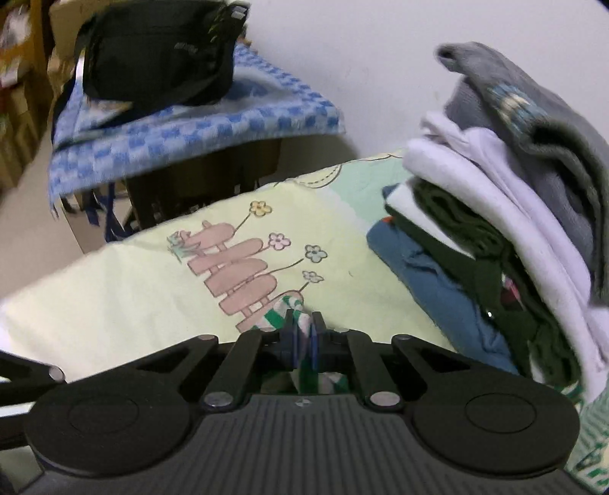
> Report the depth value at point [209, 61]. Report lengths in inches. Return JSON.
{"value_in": 11.1}
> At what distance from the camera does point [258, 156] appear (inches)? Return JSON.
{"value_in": 20.0}
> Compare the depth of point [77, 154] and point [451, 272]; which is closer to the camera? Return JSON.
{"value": "point [451, 272]"}
